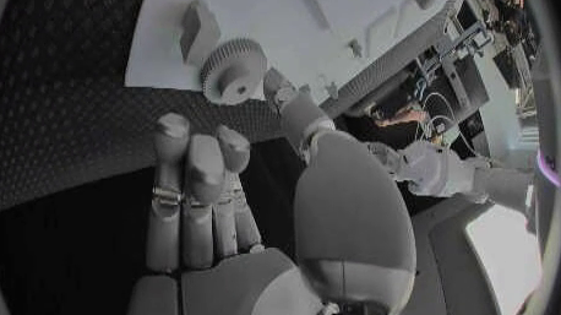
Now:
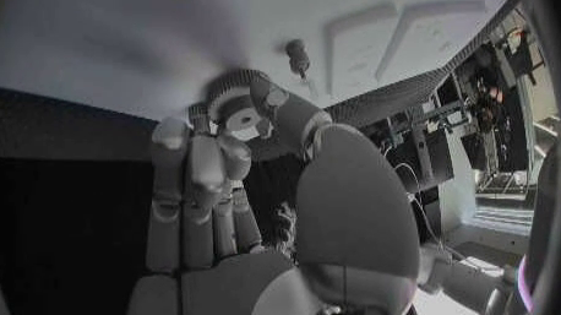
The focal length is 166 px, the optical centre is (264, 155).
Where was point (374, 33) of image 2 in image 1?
[390, 21]
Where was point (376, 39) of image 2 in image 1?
[391, 22]
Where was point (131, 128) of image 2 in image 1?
[258, 111]
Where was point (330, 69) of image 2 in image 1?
[370, 44]
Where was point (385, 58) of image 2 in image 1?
[398, 27]
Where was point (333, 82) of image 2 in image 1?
[372, 50]
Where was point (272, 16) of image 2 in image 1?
[347, 33]
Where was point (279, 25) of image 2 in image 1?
[349, 35]
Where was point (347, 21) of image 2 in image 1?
[376, 22]
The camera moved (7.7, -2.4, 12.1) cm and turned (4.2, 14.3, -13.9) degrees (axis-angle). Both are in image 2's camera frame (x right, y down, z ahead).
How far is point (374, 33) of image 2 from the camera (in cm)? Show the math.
Same point in image 1: (390, 21)
Lens distortion: too large to triangulate
Depth by eye ≈ 9.4 cm
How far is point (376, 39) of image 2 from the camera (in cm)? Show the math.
Same point in image 1: (391, 22)
Lens distortion: too large to triangulate
Depth by eye ≈ 10.1 cm
